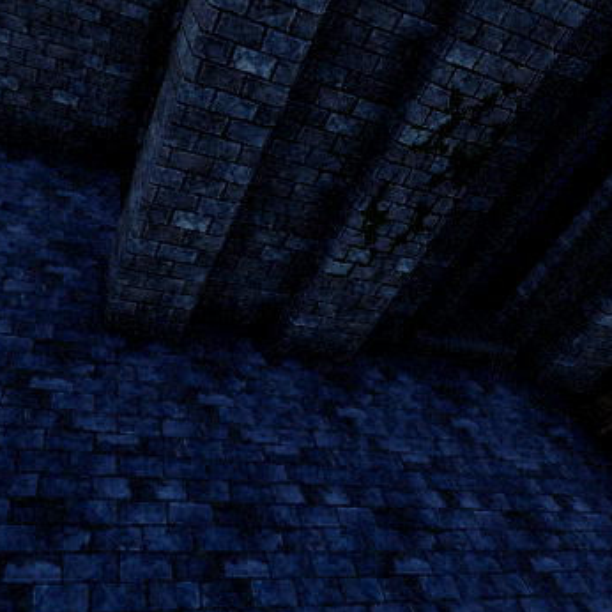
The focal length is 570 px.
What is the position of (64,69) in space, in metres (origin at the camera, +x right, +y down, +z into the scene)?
(-3.09, -3.01, 6.56)

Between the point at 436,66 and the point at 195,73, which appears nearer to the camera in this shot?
the point at 195,73

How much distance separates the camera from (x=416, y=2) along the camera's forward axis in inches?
170

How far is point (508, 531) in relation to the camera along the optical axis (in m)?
5.98

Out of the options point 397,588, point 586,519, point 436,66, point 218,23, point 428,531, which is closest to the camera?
point 218,23

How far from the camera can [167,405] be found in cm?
513

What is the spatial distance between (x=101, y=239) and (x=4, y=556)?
3.61 meters

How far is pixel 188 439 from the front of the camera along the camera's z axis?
16.4ft

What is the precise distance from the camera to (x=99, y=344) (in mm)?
5266

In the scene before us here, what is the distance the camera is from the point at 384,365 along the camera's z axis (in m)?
7.04

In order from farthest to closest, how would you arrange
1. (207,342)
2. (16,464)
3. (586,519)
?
1. (586,519)
2. (207,342)
3. (16,464)

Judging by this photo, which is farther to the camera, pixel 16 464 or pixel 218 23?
pixel 16 464

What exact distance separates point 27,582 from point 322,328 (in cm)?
357

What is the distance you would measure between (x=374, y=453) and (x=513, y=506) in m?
1.52

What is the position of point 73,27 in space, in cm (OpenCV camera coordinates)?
(-285, -341, 624)

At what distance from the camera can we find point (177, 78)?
13.5 ft

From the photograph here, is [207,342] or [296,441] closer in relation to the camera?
[296,441]

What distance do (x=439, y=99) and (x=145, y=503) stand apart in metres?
3.95

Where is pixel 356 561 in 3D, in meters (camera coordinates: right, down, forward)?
(0.35, 1.98, 4.94)

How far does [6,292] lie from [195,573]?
3025mm

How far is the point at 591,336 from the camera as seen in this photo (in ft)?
25.3

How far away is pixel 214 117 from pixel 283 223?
4.99ft

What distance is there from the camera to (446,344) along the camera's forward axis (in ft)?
22.9
